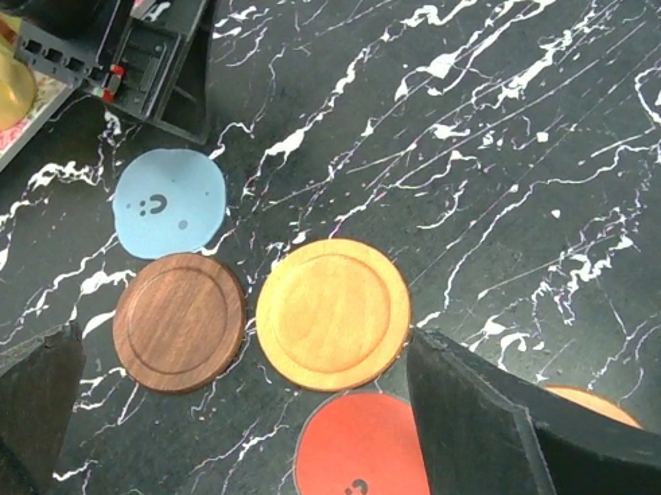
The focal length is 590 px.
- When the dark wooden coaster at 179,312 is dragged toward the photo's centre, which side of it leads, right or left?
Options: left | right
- right
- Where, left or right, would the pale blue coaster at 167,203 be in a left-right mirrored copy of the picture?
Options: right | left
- right
